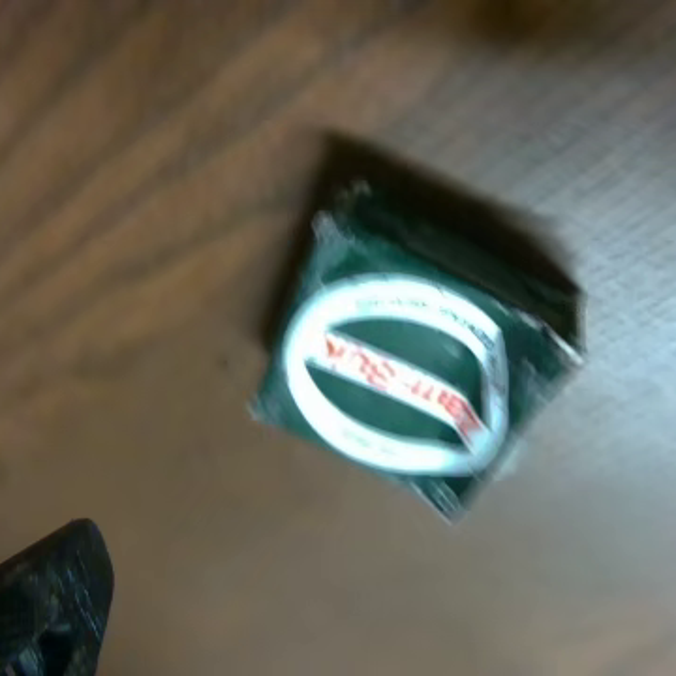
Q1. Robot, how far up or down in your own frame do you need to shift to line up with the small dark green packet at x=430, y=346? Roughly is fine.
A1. 14 mm up.

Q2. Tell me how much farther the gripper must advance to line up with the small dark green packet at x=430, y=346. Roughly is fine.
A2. 48 mm.

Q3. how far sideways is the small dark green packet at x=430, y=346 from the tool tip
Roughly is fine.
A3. 6 mm right.

